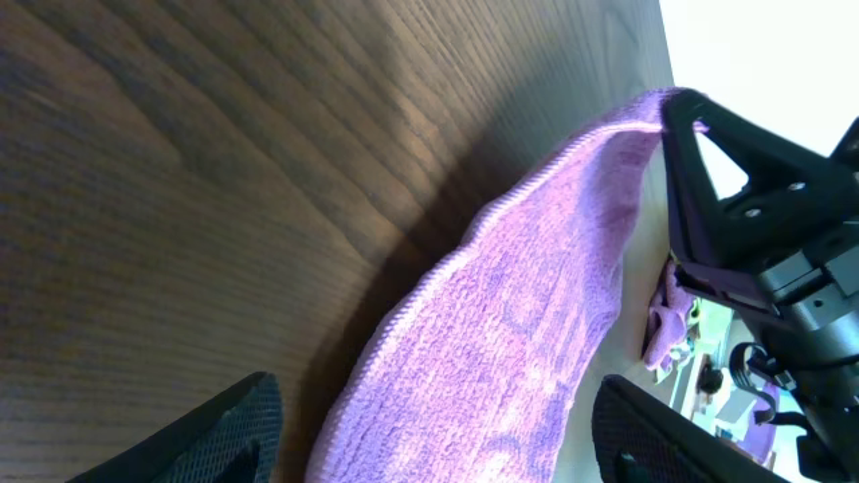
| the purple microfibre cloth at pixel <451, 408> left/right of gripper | Right |
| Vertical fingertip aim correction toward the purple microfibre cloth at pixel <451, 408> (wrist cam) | Down |
